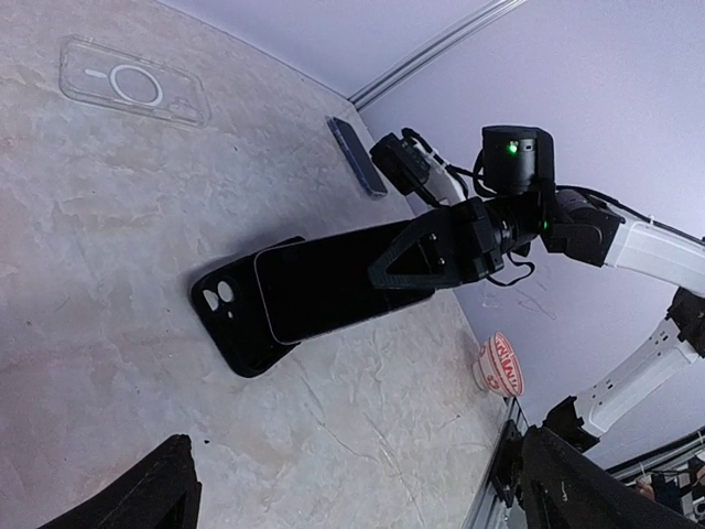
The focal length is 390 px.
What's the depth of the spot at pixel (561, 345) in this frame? ~70.0 cm
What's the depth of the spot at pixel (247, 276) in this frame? ~28.6 cm
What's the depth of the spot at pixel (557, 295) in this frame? ~70.1 cm
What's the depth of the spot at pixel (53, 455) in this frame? ~12.5 cm
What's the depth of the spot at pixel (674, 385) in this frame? ~57.5 cm
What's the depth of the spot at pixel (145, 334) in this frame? ~20.0 cm
